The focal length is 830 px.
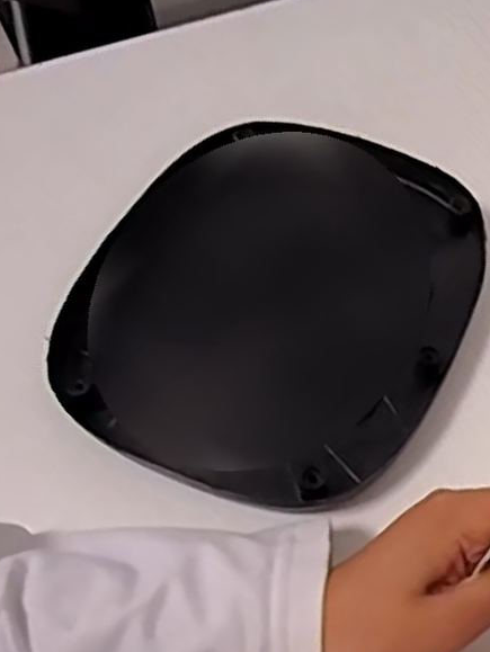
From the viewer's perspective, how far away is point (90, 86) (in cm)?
58.7

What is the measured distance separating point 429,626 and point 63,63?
1.462ft

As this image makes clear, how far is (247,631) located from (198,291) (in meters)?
0.20

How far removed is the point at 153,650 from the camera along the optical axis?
29.1 cm

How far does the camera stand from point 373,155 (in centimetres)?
47.8

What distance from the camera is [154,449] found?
399 mm

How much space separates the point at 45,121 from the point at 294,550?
1.300 feet

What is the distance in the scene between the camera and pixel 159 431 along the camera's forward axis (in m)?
0.40

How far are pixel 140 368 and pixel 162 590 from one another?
141mm

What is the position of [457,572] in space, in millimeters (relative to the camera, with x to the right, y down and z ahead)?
(74, 86, 273)

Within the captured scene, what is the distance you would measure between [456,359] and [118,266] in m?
0.18

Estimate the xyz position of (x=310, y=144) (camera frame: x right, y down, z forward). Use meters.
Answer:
(0.038, -0.099, 0.473)

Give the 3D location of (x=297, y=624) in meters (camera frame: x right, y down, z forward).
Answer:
(0.018, 0.104, 0.279)

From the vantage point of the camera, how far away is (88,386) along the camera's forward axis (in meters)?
0.40

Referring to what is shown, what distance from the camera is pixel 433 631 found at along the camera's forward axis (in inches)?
10.40

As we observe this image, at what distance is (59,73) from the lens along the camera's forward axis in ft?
1.89

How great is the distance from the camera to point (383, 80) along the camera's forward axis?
52.6 cm
